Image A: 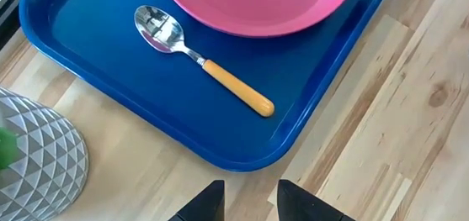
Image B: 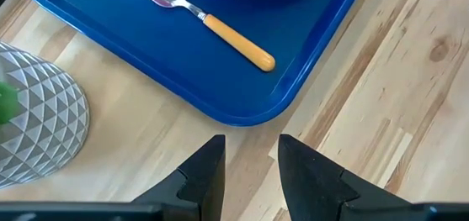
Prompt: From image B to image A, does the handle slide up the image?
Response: no

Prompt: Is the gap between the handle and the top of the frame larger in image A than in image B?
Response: yes

